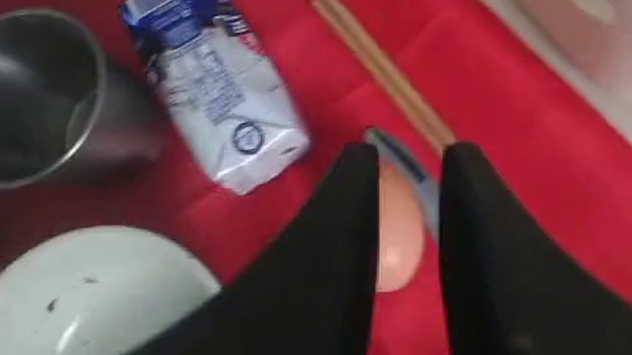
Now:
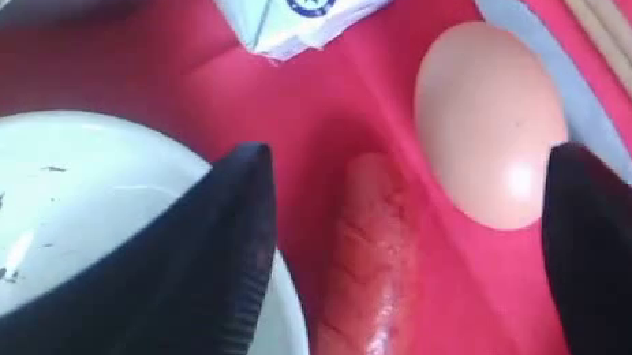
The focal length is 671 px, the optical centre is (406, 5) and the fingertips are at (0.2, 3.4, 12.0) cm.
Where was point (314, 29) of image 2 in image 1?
[252, 161]
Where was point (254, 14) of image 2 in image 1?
[214, 155]
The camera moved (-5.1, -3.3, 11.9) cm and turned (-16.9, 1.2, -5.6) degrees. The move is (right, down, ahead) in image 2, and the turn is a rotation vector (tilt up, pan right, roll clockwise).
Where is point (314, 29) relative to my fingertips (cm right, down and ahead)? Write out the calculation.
Match in image 1: (252, 161)
Lens distortion: small
With the camera's turn undone = (252, 161) rotated by (16.9, -1.2, 5.6) degrees = (236, -55)
Shift in y = -55 - 29 = -84 px
Pixels from centre = -55 - 5 = -60 px
Depth = (focal length * move down - pixels from centre * move ahead) / shift = (671 * (-3.3) - (-60) * 11.9) / (-84) = (-2214.3 - (-714)) / (-84) = -1500.3 / (-84) = 17.9 cm
Right of the camera = (x - centre x) * depth / focal length = (314 - 406) * 17.9 / 671 = -2.5 cm
Down from the camera = (y - centre y) * depth / focal length = (29 - 5) * 17.9 / 671 = 0.6 cm
Offset = (right, down, depth) - fingertips = (-2.5, 0.6, 17.9) - (0.2, 3.4, 12.0) = (-2.7, -2.8, 5.9) cm
Would closing now pinch that exact spot? no
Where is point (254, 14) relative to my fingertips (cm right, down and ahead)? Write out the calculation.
Match in image 1: (214, 155)
Lens distortion: small
With the camera's turn undone = (214, 155) rotated by (16.9, -1.2, 5.6) degrees = (198, -65)
Shift in y = -65 - 14 = -79 px
Pixels from centre = -65 - 5 = -70 px
Depth = (focal length * move down - pixels from centre * move ahead) / shift = (671 * (-3.3) - (-70) * 11.9) / (-79) = (-2214.3 - (-833)) / (-79) = -1381.3 / (-79) = 17.5 cm
Right of the camera = (x - centre x) * depth / focal length = (254 - 406) * 17.5 / 671 = -4.0 cm
Down from the camera = (y - centre y) * depth / focal length = (14 - 5) * 17.5 / 671 = 0.2 cm
Offset = (right, down, depth) - fingertips = (-4.0, 0.2, 17.5) - (0.2, 3.4, 12.0) = (-4.2, -3.2, 5.5) cm
Would closing now pinch that exact spot? no
